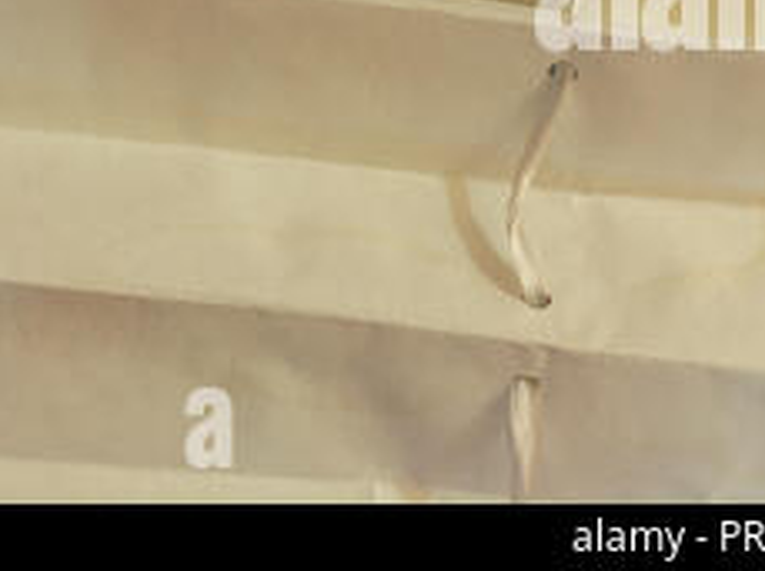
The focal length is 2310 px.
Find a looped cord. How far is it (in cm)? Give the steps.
Pixel: (526, 181)
Opposite edges: (522, 298), (559, 61)
Apparent span = √((559 - 522)² + (298 - 61)²) = 240 px
Physical span ≈ 4.0 cm
Distance = focal length × physical span / apparent span = 2310 × 4.0 / 240 = 38.5 cm
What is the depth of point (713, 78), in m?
0.384
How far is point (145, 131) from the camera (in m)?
0.394
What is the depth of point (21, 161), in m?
0.391
